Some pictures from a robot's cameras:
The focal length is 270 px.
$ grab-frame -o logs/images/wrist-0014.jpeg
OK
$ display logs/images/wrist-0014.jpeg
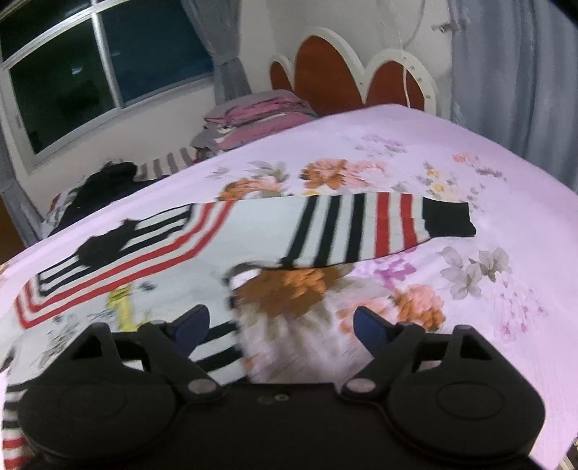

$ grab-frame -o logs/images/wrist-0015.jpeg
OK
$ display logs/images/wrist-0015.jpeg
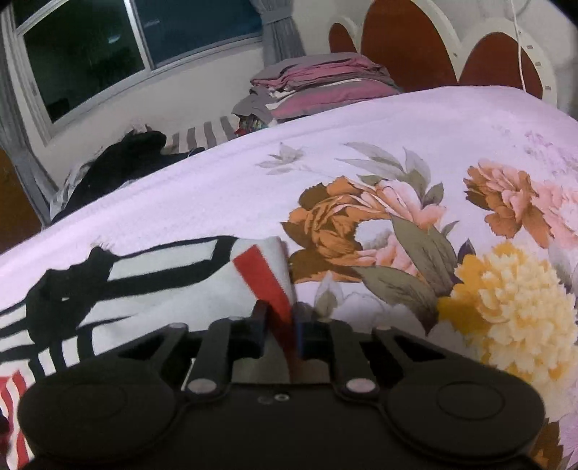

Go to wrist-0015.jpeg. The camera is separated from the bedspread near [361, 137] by 28.7 cm.
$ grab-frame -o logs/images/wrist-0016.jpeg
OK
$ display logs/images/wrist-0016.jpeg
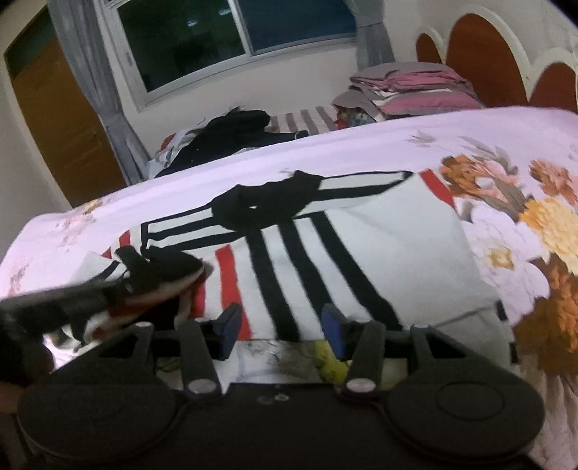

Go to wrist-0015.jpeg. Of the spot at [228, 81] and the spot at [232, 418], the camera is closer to the spot at [232, 418].
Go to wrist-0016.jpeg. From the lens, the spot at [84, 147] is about 162.5 cm away.
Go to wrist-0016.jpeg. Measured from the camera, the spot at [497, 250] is 20.5 cm away.
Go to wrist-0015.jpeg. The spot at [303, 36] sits 128.5 cm from the camera.
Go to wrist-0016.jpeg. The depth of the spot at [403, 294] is 19.4 cm.
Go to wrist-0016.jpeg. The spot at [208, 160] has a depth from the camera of 108.1 cm.
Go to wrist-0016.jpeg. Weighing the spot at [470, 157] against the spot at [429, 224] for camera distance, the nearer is the spot at [429, 224].
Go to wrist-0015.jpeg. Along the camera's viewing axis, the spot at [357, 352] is 7.4 cm out.
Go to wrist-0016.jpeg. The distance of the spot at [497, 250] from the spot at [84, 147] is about 245.8 cm.
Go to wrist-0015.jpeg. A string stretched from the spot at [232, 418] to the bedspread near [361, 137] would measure 30.7 cm.
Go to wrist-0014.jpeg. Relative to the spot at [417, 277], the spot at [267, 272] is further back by 5.1 cm.
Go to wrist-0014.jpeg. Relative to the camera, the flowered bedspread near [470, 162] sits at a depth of 42.9 cm.
